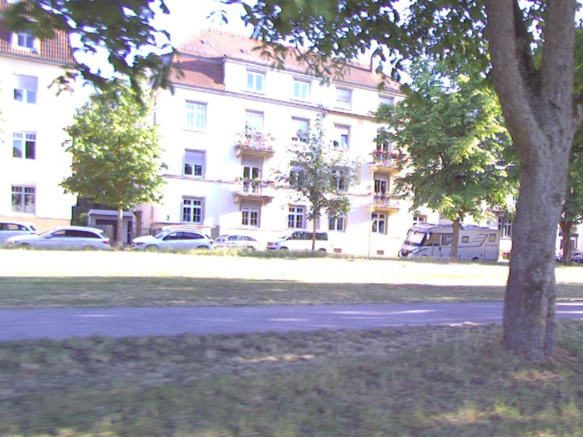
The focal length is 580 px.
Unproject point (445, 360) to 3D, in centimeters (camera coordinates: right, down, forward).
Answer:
(156, 138, 562)

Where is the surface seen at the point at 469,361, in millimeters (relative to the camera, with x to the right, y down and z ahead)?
(1822, 1413, 5663)

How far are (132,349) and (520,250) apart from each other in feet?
13.5

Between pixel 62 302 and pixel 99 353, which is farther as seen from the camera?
pixel 62 302

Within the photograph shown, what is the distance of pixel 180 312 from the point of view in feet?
26.2

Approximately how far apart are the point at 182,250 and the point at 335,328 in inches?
888

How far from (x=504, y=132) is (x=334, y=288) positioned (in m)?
8.79

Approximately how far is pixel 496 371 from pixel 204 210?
39.0 meters

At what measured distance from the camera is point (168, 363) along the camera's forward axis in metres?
5.49

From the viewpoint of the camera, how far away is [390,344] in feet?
21.1

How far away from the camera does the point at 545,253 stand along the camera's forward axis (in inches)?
230

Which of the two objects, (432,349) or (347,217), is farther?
(347,217)

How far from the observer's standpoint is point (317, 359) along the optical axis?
18.9 ft

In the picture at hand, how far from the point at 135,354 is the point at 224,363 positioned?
2.84 ft

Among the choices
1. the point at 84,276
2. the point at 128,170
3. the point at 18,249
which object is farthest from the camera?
the point at 128,170

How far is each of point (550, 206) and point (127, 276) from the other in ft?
37.5

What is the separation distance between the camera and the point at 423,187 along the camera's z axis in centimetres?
3482

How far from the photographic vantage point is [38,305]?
27.8 ft

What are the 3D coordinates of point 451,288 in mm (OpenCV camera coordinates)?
(4490, 1866, 15682)

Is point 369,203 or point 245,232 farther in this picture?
point 369,203

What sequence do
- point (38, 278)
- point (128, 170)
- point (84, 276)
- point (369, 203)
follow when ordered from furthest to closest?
point (369, 203)
point (128, 170)
point (84, 276)
point (38, 278)

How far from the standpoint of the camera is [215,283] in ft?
44.2

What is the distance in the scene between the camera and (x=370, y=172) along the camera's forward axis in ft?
160
